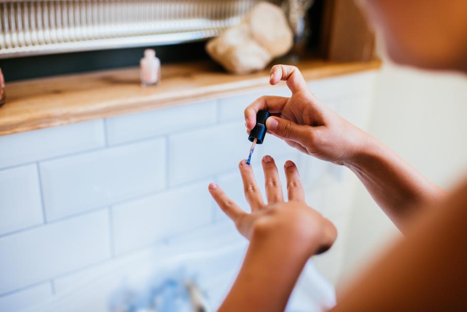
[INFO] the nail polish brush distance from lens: 0.761m
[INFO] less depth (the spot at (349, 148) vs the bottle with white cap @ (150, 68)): the spot at (349, 148)
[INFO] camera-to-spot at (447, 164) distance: 1.145m
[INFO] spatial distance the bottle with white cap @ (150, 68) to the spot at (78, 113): 0.139m
